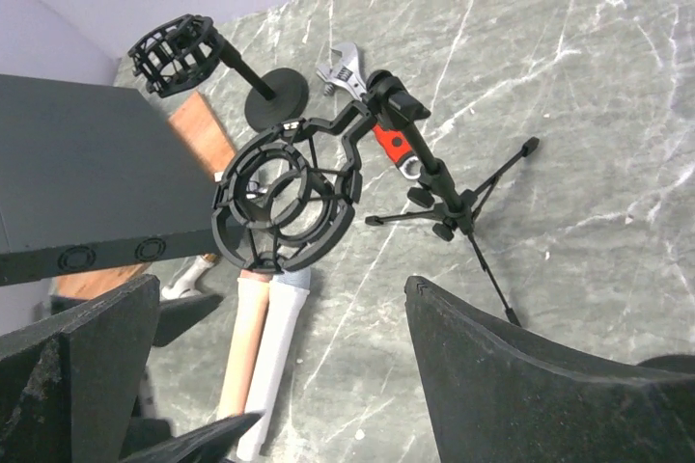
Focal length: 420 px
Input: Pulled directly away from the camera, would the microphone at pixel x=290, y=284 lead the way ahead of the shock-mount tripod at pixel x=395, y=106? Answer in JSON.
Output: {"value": "yes"}
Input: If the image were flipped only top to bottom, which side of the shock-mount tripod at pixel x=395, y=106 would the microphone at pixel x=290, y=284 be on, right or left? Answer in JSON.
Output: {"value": "left"}
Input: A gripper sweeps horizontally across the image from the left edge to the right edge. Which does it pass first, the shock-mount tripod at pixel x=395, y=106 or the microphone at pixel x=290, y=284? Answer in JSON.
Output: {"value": "the microphone"}
